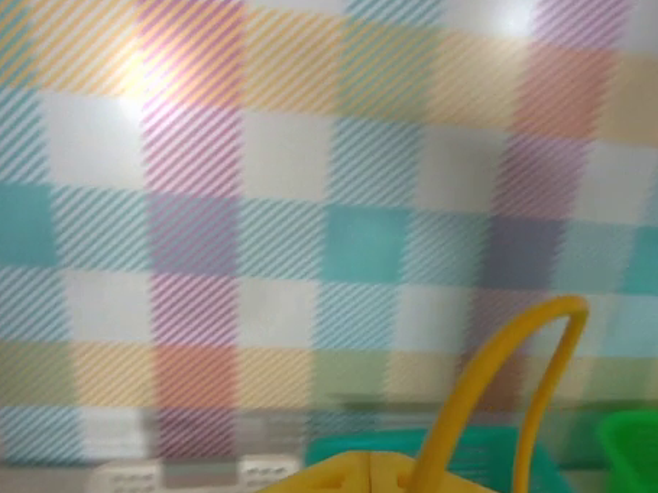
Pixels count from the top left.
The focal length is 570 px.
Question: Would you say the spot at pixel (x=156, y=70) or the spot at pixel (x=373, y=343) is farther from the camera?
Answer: The spot at pixel (x=373, y=343)

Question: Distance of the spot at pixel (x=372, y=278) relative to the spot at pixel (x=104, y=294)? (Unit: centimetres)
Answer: 28.0 cm

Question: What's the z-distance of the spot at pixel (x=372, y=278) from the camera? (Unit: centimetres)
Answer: 61.5 cm

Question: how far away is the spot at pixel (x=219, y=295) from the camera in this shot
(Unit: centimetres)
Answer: 61.0 cm

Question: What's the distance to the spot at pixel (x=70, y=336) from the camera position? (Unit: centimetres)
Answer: 61.8 cm

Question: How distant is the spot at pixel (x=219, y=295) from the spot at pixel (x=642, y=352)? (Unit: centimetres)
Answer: 52.2 cm

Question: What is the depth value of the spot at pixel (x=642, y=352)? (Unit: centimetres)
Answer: 68.2 cm

